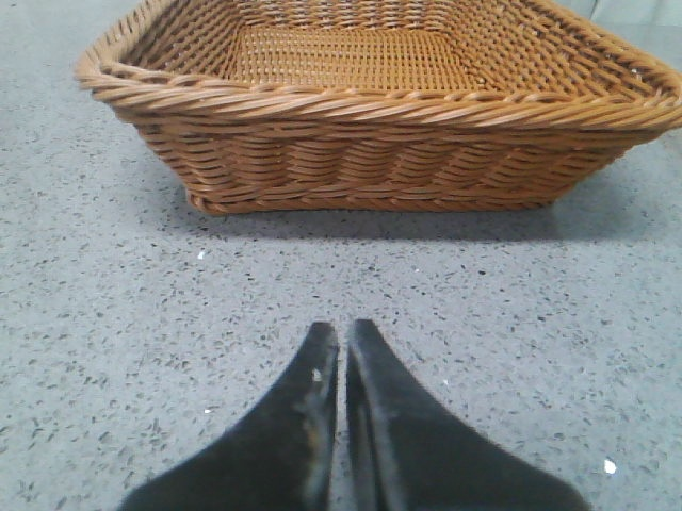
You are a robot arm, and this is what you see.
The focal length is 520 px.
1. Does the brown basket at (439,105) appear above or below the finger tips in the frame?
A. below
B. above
B.
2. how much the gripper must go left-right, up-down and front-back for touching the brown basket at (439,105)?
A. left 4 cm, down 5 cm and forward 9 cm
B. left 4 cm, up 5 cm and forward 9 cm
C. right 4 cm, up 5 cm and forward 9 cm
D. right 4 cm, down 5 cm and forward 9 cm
C.
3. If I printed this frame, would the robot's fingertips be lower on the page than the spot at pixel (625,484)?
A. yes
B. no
B.
